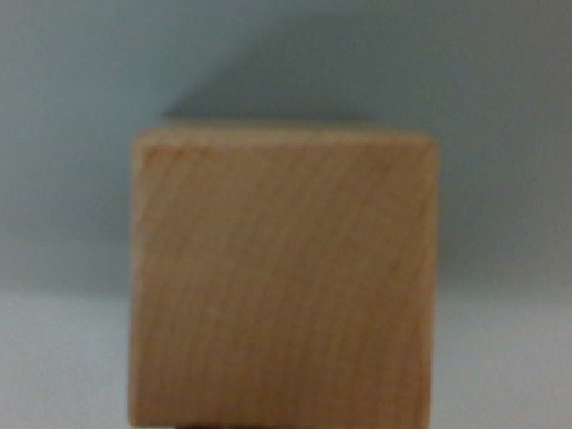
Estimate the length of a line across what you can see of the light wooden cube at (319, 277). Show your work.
True span ≈ 4.4 cm
Opposite edges: (133, 274), (435, 280)
Span in pixels = sqrt((435 - 133)^2 + (280 - 274)^2) = 302 px
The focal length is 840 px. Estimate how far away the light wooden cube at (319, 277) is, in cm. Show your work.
Distance from the camera = focal length * true span / span in pixels = 840 * 4.4 / 302 = 12.2 cm
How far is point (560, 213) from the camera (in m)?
0.16
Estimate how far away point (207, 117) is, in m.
0.16
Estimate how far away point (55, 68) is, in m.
0.16
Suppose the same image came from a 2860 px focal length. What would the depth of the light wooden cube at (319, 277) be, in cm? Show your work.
Distance from the camera = focal length * true span / span in pixels = 2860 * 4.4 / 302 = 41.7 cm
